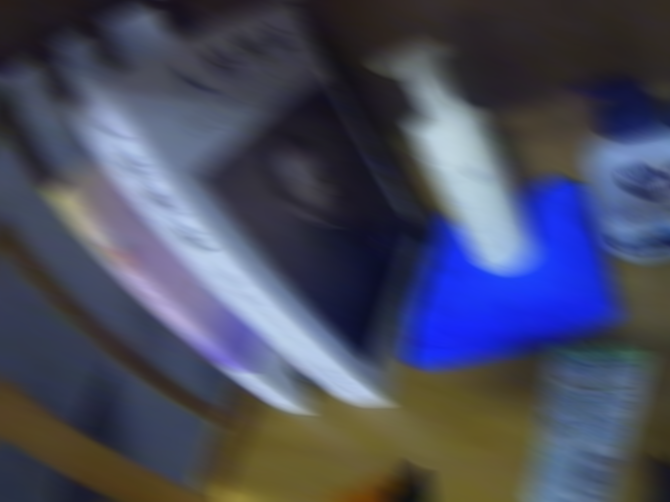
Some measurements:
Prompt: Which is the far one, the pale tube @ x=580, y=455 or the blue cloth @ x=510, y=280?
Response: The more distant is the blue cloth.

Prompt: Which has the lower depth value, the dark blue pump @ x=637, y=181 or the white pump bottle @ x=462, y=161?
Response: It's the dark blue pump.

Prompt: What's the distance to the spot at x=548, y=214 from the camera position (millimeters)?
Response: Around 311 mm.

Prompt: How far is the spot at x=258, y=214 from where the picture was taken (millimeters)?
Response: The depth is 235 mm.

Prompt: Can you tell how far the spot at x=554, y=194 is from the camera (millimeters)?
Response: 327 mm from the camera.

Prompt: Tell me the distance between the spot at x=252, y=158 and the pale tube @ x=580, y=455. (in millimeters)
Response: Estimated: 228 mm.

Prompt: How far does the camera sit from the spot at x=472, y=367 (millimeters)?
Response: Estimated at 265 mm.

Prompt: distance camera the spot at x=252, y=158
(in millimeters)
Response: It's about 238 mm away.

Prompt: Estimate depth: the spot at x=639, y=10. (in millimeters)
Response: The depth is 218 mm.

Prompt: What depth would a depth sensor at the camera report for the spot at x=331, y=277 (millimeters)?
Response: 271 mm.

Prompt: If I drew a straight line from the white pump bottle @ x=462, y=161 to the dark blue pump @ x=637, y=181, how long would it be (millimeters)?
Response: They're about 100 mm apart.

